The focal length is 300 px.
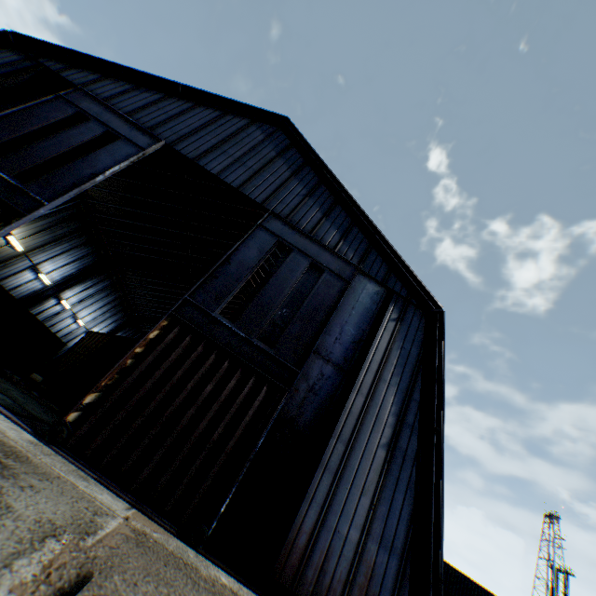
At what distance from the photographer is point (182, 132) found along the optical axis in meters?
14.0

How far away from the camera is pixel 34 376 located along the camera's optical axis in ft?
83.7

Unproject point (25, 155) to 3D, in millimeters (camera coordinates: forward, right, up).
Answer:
(10898, -9962, 5194)

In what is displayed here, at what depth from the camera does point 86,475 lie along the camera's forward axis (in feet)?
22.4

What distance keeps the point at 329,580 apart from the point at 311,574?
1.62ft

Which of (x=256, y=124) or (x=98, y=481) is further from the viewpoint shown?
(x=256, y=124)

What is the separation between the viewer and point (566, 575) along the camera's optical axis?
67125mm

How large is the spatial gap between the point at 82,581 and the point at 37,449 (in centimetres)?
432

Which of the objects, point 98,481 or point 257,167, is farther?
point 257,167

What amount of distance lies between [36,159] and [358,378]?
1417 cm

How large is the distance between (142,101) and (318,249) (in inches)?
444

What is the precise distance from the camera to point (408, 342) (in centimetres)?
1183

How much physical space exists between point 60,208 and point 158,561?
2430 centimetres

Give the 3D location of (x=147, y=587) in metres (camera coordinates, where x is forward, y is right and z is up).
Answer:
(3.80, -1.92, -3.69)

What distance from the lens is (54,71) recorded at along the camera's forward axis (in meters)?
13.5

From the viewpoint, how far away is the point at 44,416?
10414 mm

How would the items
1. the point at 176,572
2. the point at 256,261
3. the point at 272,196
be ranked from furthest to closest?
the point at 272,196 → the point at 256,261 → the point at 176,572

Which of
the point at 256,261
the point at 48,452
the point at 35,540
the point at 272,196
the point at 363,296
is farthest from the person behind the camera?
the point at 272,196

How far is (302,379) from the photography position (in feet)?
32.4

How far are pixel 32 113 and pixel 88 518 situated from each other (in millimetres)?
15000

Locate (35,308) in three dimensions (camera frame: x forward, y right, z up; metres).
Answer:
(26.09, -22.95, -0.94)

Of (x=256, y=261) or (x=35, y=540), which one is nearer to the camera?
(x=35, y=540)

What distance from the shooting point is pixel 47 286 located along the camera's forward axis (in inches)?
997
